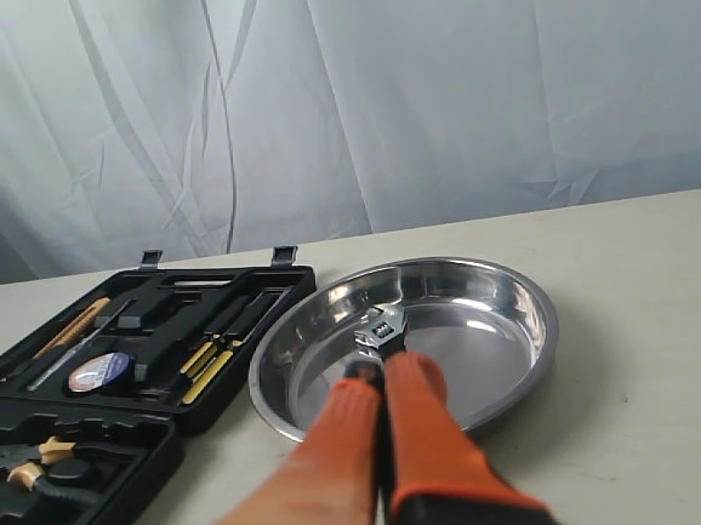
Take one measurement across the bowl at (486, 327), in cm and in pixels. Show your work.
Actual size ≈ 23.5 cm
Edges: (255, 354), (557, 338)
Size in the image = √((557 - 255)² + (354 - 338)²) = 302 px
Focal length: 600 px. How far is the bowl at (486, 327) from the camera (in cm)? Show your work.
Distance from the camera = focal length × actual size / size in the image = 600 × 23.5 / 302 = 46.7 cm
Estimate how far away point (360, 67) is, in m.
0.710
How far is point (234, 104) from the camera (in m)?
0.759
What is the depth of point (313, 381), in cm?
50.4
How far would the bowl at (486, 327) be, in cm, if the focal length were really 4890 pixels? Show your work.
Distance from the camera = focal length × actual size / size in the image = 4890 × 23.5 / 302 = 380.5 cm
